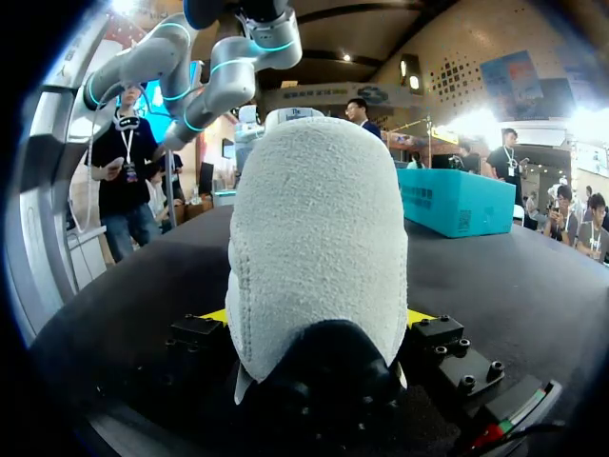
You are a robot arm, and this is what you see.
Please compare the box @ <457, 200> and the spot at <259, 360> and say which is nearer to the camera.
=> The spot at <259, 360>.
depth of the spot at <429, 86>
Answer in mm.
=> Around 4289 millimetres.
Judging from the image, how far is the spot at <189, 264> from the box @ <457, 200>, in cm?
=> Around 48.5 centimetres.
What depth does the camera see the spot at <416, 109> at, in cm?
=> Around 487.7 centimetres.
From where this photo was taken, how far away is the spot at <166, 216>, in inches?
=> Around 59.2 inches.
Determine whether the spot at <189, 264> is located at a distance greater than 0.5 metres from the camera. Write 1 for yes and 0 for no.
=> 0
